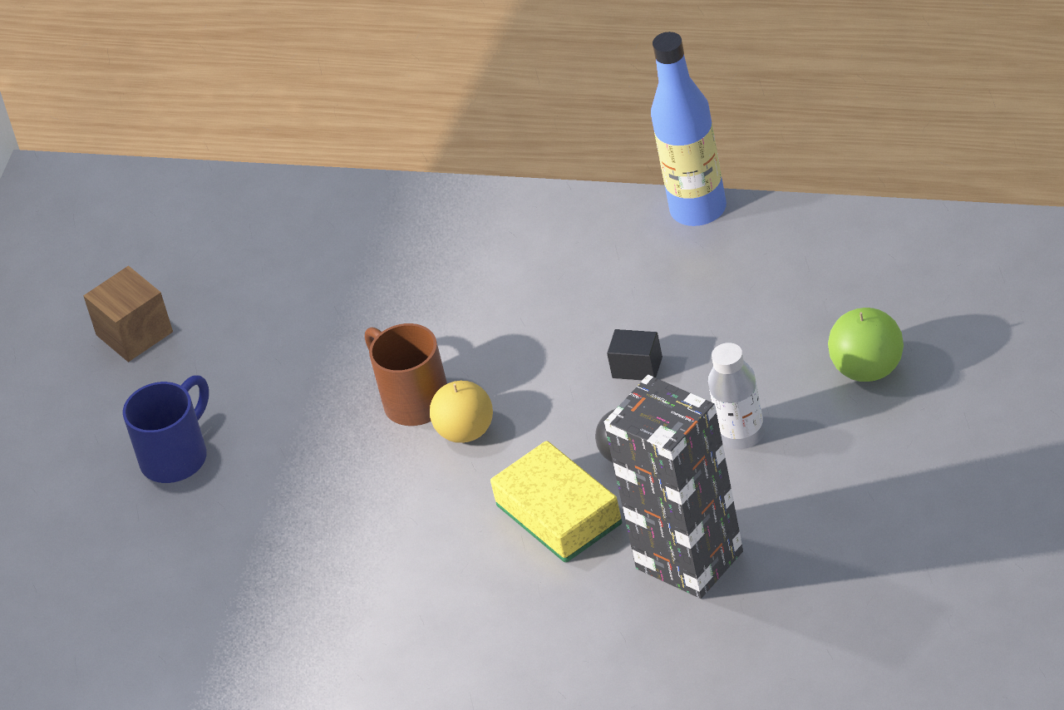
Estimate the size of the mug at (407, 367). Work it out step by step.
Real span ≈ 10.2 cm
Edge pixels: (397, 325), (421, 424)
Apparent span = √((421 − 397)² + (424 − 325)²) = 102 px
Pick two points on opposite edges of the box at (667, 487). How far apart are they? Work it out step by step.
Real span ≈ 10.5 cm
Edge pixels: (621, 497), (728, 474)
Apparent span = √((728 − 621)² + (497 − 474)²) = 109 px
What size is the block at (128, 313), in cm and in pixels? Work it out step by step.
Real span ≈ 8.2 cm
Edge pixels: (106, 280), (150, 346)
Apparent span = √((150 − 106)² + (346 − 280)²) = 79 px
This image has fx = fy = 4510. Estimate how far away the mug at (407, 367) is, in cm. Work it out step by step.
Depth = focal length × real span / apparent span = 4510 × 10.2 / 102 = 451.0 cm
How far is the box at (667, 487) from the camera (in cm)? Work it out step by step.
Depth = focal length × real span / apparent span = 4510 × 10.5 / 109 = 434.4 cm
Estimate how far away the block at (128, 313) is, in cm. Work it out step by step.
Depth = focal length × real span / apparent span = 4510 × 8.2 / 79 = 468.1 cm
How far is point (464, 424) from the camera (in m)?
4.487
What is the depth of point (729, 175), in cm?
603.6
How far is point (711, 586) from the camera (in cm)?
433.5
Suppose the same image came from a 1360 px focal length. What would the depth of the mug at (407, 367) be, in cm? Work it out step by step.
Depth = focal length × real span / apparent span = 1360 × 10.2 / 102 = 136.0 cm
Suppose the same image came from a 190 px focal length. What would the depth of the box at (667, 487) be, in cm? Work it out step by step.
Depth = focal length × real span / apparent span = 190 × 10.5 / 109 = 18.3 cm
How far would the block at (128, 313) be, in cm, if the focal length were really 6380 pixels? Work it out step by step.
Depth = focal length × real span / apparent span = 6380 × 8.2 / 79 = 662.2 cm
